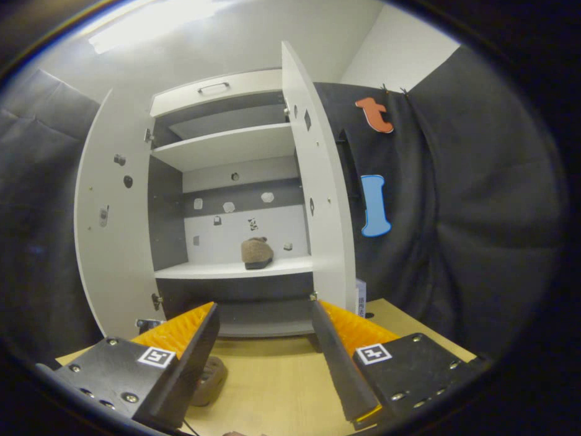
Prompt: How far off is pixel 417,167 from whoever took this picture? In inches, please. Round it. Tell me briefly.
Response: Seen from the camera, pixel 417,167 lies at a depth of 35 inches.

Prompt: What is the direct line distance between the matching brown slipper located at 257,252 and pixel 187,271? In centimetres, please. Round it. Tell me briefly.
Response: The straight-line distance between the matching brown slipper located at 257,252 and pixel 187,271 is 24 centimetres.

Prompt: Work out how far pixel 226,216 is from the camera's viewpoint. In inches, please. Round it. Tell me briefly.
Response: Pixel 226,216 appears at a camera distance of 31 inches.

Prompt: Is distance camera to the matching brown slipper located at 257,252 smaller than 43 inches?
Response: yes

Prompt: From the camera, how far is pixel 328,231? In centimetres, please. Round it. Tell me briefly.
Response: The distance from the camera to pixel 328,231 is 29 centimetres.

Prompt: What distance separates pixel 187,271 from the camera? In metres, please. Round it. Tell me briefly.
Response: The distance from the camera to pixel 187,271 is 0.52 metres.

